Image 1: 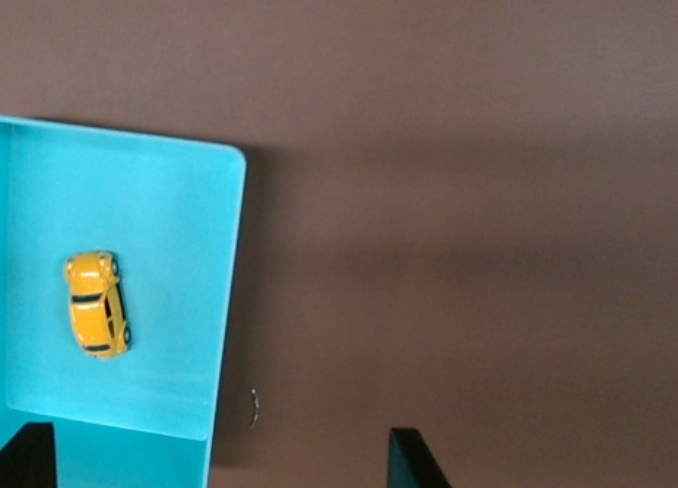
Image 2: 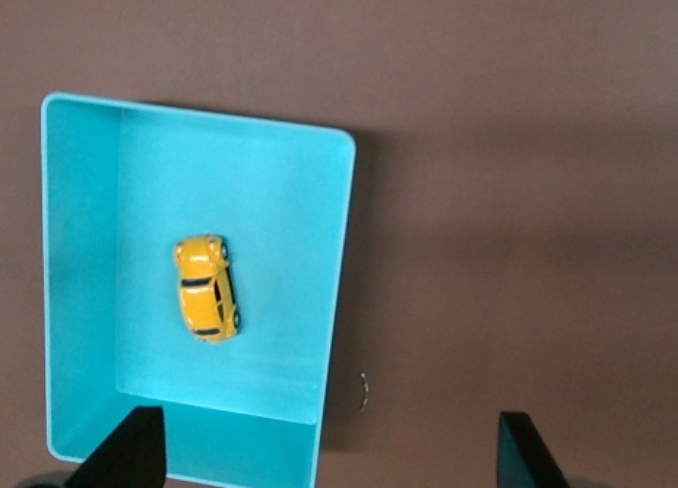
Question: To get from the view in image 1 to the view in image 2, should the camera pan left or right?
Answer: Left

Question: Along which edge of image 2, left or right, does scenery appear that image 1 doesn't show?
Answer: Left

